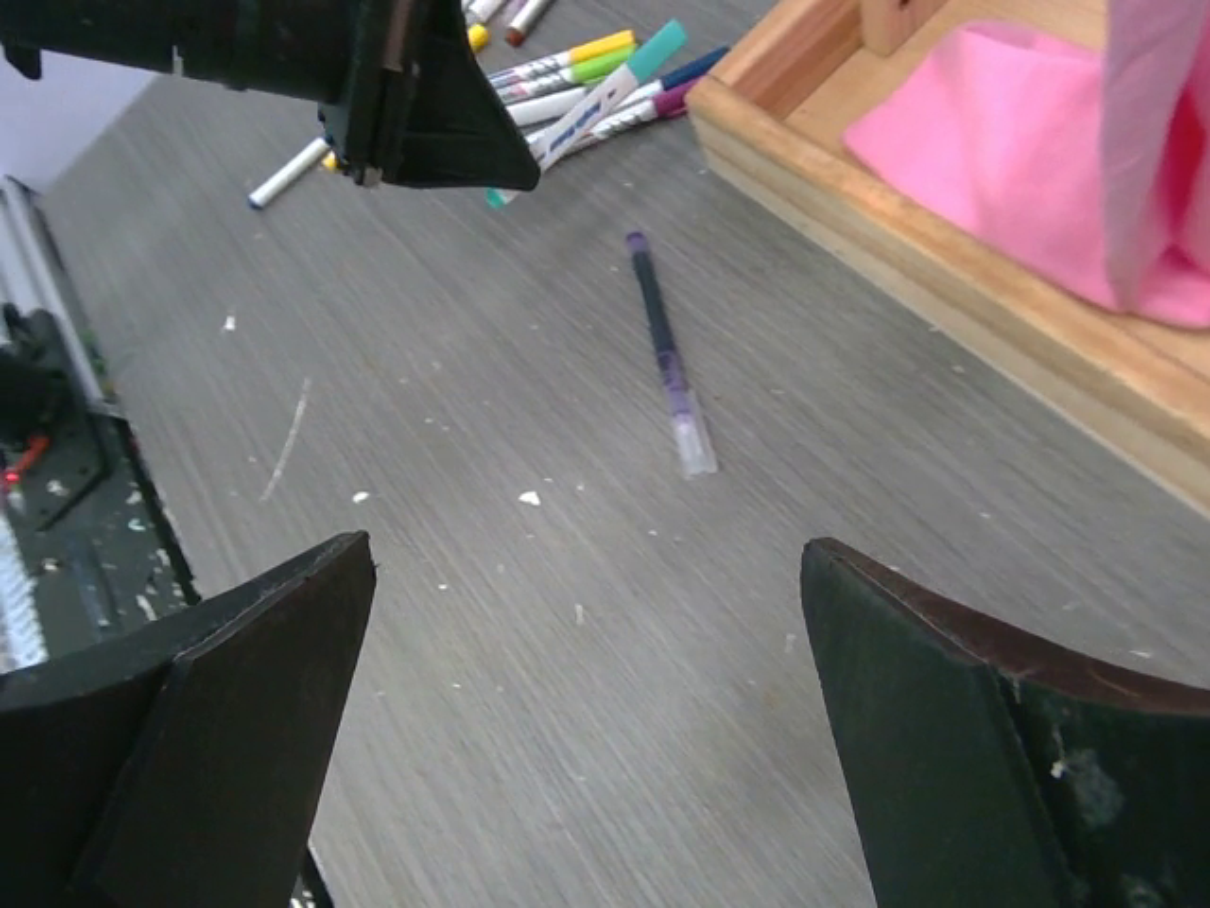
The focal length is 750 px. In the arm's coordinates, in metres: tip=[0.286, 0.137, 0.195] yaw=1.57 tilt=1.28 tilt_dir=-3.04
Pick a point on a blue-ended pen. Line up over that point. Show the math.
Blue-ended pen: pixel (694, 449)
Where the gripper would land: (737, 663)
Offset right in the image ≈ -0.011 m
Offset up in the image ≈ 0.094 m
Image right, in the arm's axes = (cos(yaw), sin(yaw)) = (cos(1.57), sin(1.57)) = (0.001, 1.000)
Image up, in the arm's axes = (-sin(yaw), cos(yaw)) = (-1.000, 0.001)
Move = offset right × image right + offset up × image up = -0.011 × (0.001, 1.000) + 0.094 × (-1.000, 0.001) = (-0.094, -0.011) m
Goal = tip + move = (0.286, 0.137) + (-0.094, -0.011) = (0.192, 0.126) m
Length of the move = √((-0.094)² + (-0.011)²) = 0.095 m
Lined up already (within 0.02 m)? 0.095 ≥ 0.02, so no
